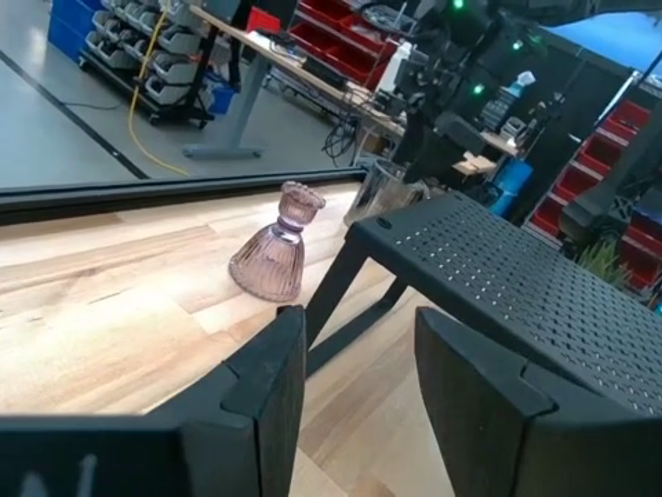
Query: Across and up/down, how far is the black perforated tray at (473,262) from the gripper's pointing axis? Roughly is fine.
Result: 8 cm right and 4 cm down
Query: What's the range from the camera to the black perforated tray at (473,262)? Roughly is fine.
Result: 26 cm
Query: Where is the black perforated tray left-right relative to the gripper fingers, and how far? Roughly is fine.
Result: 8 cm right
